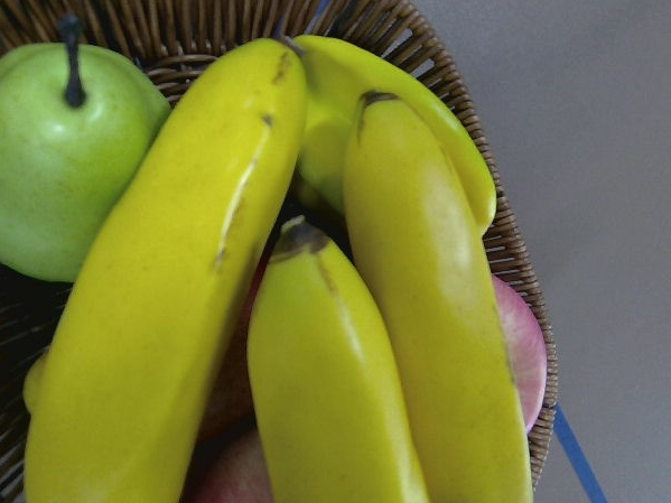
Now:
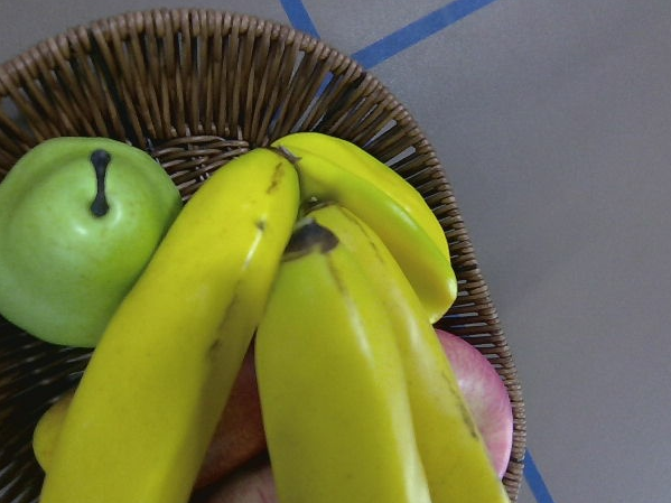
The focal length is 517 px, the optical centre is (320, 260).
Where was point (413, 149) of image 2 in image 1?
[432, 62]
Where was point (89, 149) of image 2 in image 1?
[62, 45]
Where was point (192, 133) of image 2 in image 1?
[184, 52]
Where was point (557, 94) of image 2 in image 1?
[582, 12]
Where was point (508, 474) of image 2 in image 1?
[539, 421]
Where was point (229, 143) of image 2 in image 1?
hidden
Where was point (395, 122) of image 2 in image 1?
[411, 31]
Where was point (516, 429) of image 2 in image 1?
[548, 372]
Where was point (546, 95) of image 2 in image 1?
[570, 13]
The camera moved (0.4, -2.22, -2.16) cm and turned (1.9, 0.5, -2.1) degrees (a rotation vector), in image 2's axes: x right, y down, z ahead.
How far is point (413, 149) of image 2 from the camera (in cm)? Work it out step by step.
Same point in image 1: (432, 62)
Lens distortion: small
Without the rotation = (432, 62) rotated by (-1.9, -0.5, 2.1) degrees = (433, 86)
Parallax in y = 86 - 149 = -63 px
Pixels from centre = 86 - 260 = -174 px
Depth = (focal length * move down - pixels from centre * move ahead) / parallax = (517 * (-2.22) - (-174) * (-2.16)) / (-63) = (-1147.74 - 375.84) / (-63) = -1523.58 / (-63) = 24.2 cm
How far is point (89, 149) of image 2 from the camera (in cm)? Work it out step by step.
Same point in image 1: (62, 45)
Lens distortion: small
Without the rotation = (62, 45) rotated by (-1.9, -0.5, 2.1) degrees = (68, 55)
Parallax in y = 55 - 149 = -94 px
Pixels from centre = 55 - 260 = -205 px
Depth = (focal length * move down - pixels from centre * move ahead) / parallax = (517 * (-2.22) - (-205) * (-2.16)) / (-94) = (-1147.74 - 442.8) / (-94) = -1590.54 / (-94) = 16.9 cm
